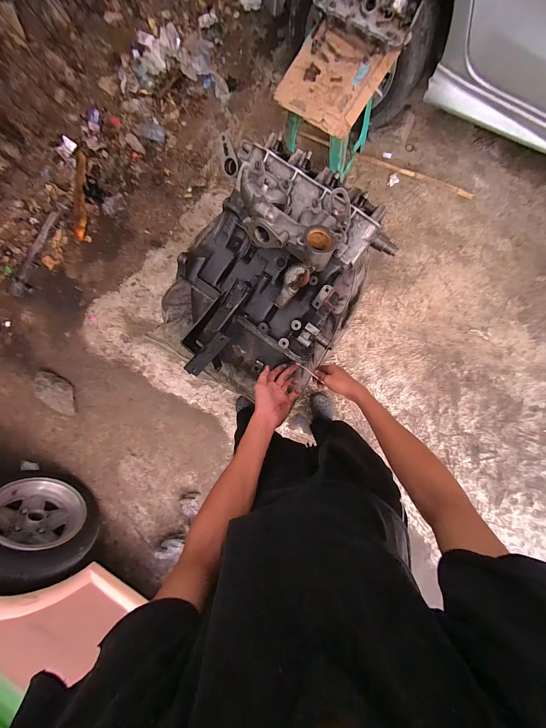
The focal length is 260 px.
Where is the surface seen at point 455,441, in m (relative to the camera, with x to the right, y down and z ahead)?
(0.866, 0.365, 1.253)

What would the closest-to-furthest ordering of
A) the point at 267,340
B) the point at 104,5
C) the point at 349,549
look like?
the point at 349,549, the point at 267,340, the point at 104,5

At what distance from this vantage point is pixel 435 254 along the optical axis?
127.5 centimetres

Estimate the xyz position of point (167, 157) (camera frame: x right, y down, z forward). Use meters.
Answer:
(-0.530, -1.042, 1.331)

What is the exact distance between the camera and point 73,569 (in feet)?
3.548

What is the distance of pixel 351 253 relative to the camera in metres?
0.548

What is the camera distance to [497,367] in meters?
1.251

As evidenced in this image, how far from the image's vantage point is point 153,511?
4.243 ft

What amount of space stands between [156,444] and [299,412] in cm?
75.1

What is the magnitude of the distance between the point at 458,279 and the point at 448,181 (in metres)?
0.467

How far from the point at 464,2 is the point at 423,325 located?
1.013 m

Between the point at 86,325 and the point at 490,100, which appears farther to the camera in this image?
the point at 86,325

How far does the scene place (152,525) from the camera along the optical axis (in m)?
1.289

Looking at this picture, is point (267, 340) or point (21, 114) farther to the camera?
point (21, 114)

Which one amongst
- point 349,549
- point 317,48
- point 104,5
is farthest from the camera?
point 104,5

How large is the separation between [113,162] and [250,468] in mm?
1651

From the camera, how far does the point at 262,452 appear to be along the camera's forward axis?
1.612 ft

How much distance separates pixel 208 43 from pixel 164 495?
2223 millimetres

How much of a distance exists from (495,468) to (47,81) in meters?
2.701

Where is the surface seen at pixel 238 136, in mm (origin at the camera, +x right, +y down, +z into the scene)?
(-174, -1134, 1317)

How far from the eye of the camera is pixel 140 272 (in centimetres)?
134.6

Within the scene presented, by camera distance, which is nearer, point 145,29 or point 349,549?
point 349,549

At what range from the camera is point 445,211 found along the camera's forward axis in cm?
126.9
